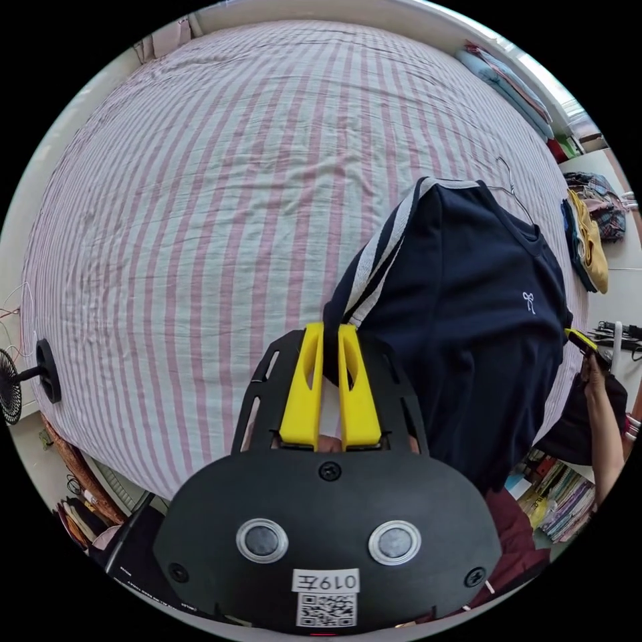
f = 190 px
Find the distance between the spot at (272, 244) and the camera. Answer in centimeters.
16.4
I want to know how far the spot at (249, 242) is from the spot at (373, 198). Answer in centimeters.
13.6
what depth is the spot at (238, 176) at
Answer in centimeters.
15.0
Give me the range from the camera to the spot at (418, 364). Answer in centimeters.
18.5
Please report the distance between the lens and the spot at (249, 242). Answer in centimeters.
16.1
